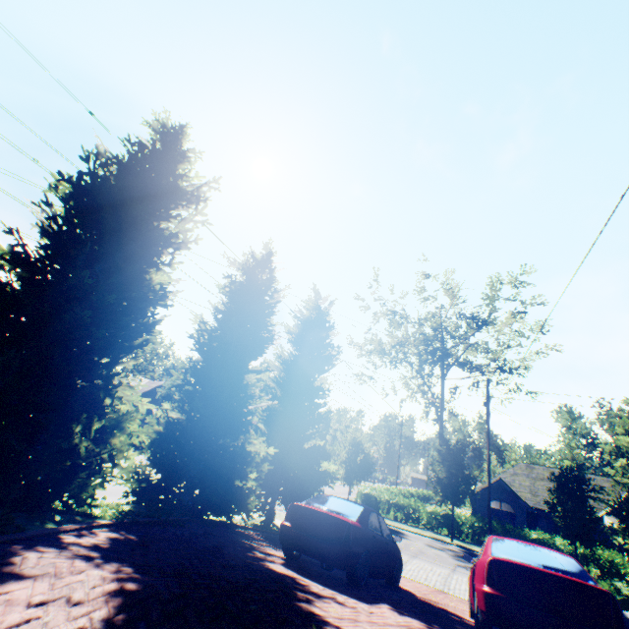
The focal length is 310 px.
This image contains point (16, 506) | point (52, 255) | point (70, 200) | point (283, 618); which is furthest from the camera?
point (52, 255)

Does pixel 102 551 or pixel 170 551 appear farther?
pixel 170 551

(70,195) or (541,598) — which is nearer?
(541,598)

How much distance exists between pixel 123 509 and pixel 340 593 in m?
5.31

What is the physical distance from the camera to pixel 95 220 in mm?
7664

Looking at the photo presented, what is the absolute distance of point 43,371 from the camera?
21.3 feet

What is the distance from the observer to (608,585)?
991 centimetres

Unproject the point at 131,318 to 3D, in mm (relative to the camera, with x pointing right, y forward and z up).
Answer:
(-4576, 7852, -110)

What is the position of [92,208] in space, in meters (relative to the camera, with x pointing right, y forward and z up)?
(-5.14, 7.29, 2.45)

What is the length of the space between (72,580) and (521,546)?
694 centimetres

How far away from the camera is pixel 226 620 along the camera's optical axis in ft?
11.4

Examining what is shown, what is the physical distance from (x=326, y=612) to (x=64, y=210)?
10.2 metres

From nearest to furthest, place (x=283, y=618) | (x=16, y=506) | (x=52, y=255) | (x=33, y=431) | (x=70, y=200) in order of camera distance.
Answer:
1. (x=283, y=618)
2. (x=16, y=506)
3. (x=33, y=431)
4. (x=70, y=200)
5. (x=52, y=255)

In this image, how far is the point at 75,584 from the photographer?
351cm

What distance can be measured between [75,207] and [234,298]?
20.4 feet

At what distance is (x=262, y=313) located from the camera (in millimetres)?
11797

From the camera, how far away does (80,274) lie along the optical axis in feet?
20.8

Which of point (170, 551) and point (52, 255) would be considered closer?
point (170, 551)

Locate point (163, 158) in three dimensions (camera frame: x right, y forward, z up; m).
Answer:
(-4.01, 8.35, 4.14)

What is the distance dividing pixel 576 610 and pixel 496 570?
991 mm

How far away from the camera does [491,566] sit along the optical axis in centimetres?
507

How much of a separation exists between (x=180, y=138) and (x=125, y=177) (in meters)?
2.80

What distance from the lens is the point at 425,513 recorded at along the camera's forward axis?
2578cm
